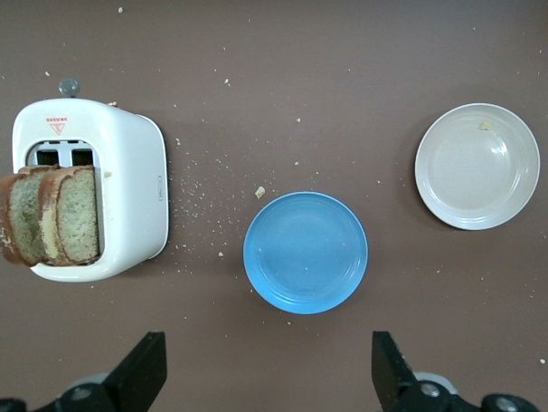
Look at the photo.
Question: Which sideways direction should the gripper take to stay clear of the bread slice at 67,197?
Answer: Right

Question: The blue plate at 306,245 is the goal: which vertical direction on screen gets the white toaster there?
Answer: Down

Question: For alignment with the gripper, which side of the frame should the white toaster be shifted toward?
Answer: Right

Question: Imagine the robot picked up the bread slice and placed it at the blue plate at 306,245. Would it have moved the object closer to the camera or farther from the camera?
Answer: Farther

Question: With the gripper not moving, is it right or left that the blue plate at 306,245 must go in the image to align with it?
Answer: Left

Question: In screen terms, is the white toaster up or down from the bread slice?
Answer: Up

